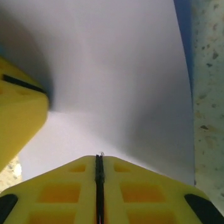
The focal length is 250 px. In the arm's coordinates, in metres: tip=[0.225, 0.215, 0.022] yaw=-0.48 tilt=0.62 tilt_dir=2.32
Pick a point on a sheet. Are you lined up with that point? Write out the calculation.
Sheet: pixel (101, 36)
Going straight down, the gripper lands at: (118, 150)
Error right in the image ≈ -0.008 m
Error up in the image ≈ 0.048 m
Image right, in the arm's axes = (cos(yaw), sin(yaw)) = (cos(-0.48), sin(-0.48)) = (0.887, -0.462)
Image up, in the arm's axes = (-sin(yaw), cos(yaw)) = (0.462, 0.887)
Move = error right × image right + error up × image up = -0.008 × (0.887, -0.462) + 0.048 × (0.462, 0.887) = (0.015, 0.046) m
New position = tip + move = (0.225, 0.215) + (0.015, 0.046) = (0.240, 0.261) m
Length of the move = √(0.015² + 0.046²) = 0.048 m
Lined up (within 0.02 m)? 0.048 ≥ 0.02, so no
